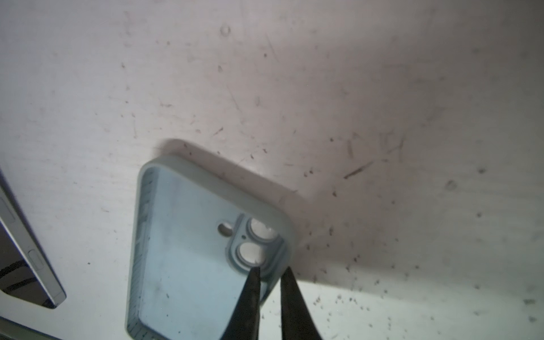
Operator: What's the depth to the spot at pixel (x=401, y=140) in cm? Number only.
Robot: 6.6
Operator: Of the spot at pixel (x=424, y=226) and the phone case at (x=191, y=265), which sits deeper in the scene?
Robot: phone case at (x=191, y=265)
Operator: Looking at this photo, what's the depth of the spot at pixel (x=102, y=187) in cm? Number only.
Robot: 10.4
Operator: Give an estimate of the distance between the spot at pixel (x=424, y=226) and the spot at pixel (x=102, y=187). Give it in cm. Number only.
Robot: 15.5
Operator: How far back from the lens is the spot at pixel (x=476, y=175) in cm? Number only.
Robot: 6.5
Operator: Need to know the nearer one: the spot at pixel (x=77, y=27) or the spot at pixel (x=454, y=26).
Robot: spot at pixel (x=454, y=26)
